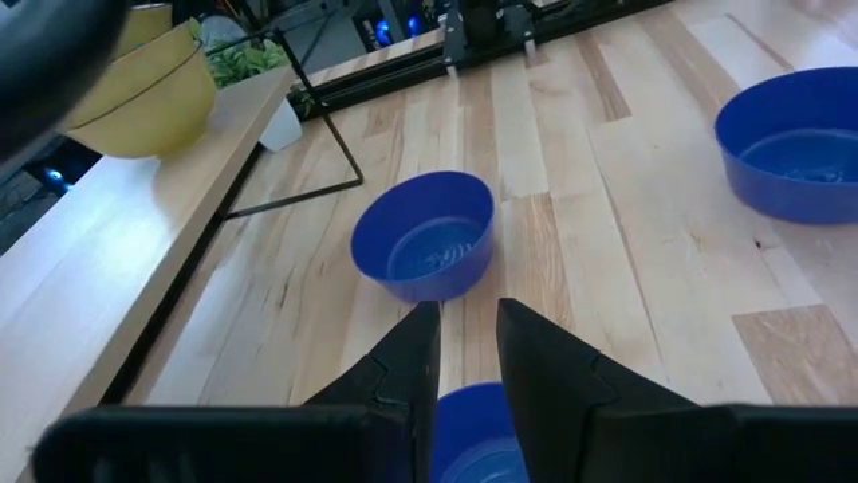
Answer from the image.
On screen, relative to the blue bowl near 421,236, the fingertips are lower.
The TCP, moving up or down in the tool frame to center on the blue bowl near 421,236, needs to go 7.3 cm down.
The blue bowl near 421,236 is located 29.3 cm from the end effector's fingertips.
